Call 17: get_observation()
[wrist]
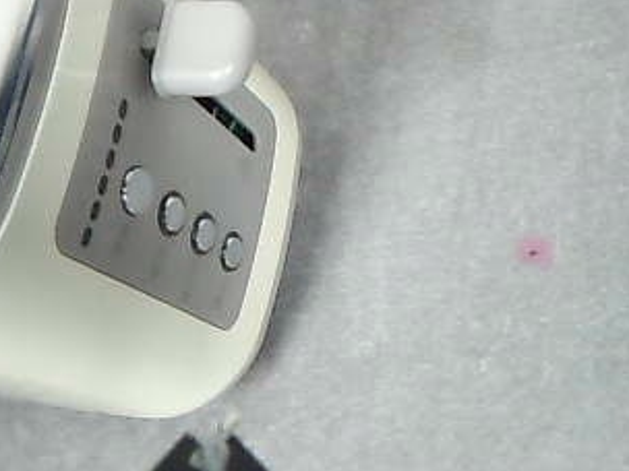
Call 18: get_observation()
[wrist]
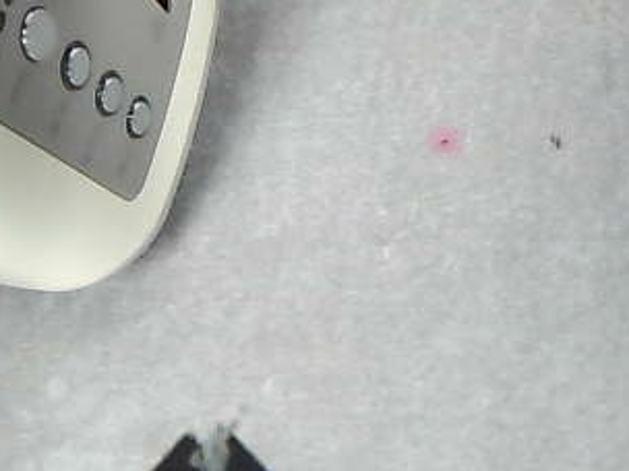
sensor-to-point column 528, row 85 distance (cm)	34.0
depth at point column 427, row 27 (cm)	35.5
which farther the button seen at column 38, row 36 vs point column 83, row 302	point column 83, row 302
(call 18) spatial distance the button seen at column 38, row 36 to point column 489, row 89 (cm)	16.7
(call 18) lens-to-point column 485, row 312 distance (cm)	32.6
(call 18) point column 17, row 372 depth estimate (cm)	36.8
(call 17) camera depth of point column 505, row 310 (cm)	34.7
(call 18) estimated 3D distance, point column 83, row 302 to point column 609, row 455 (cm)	20.0
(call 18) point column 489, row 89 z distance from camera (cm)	34.4
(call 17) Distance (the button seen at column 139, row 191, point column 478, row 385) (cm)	14.8
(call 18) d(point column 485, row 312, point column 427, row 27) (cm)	10.9
